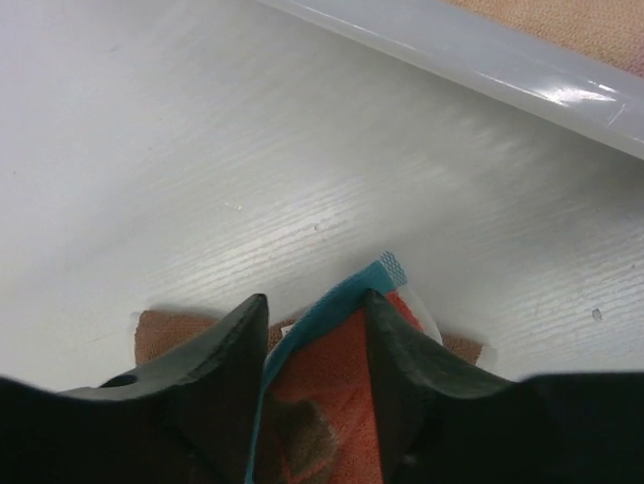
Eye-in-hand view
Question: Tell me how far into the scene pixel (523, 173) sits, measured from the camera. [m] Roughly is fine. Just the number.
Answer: 0.18

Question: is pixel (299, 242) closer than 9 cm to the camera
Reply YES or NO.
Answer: NO.

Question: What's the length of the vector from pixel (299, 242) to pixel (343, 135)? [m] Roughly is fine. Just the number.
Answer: 0.06

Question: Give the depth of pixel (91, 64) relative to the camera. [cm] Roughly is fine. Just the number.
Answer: 23

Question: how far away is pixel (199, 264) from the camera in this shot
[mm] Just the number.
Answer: 224

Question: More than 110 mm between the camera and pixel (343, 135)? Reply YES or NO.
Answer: YES.

